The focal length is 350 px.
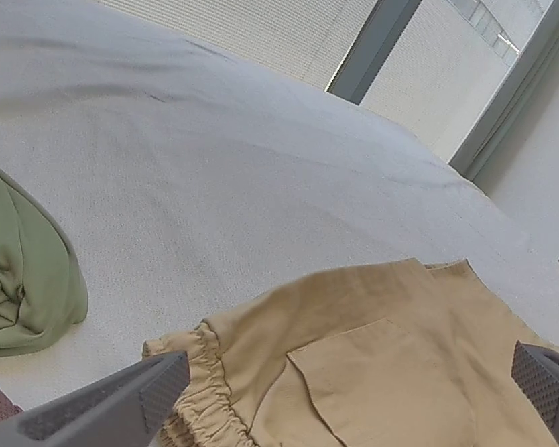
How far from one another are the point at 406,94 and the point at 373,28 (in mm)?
421

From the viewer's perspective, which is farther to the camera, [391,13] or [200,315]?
[391,13]

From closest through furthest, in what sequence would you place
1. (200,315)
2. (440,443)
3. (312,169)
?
(440,443) → (200,315) → (312,169)

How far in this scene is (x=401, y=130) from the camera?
4.676 feet

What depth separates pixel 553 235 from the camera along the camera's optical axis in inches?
61.99

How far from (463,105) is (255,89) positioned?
5.069 ft

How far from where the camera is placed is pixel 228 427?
0.484 ft

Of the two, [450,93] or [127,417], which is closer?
[127,417]

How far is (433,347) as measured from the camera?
0.279 meters

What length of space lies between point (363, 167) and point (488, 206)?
650 millimetres

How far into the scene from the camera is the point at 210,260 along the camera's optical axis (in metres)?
0.291

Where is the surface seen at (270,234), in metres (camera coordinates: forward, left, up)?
(0.360, 0.009, -0.011)

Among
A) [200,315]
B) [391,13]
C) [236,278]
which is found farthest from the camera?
[391,13]

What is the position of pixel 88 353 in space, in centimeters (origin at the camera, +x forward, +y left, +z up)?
(18.8, 11.0, -7.5)

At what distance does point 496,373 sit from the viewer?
275 mm

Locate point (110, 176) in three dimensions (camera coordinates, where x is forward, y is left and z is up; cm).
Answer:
(30.9, 15.6, 4.0)

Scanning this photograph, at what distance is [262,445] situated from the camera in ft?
0.483

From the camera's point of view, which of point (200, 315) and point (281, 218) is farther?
point (281, 218)

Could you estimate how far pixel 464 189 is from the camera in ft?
3.437

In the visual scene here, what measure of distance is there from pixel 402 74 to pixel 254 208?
55.68 inches

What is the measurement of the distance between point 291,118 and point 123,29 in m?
0.434

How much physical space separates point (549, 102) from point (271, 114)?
1810 millimetres

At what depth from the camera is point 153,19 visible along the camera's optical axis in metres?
0.990
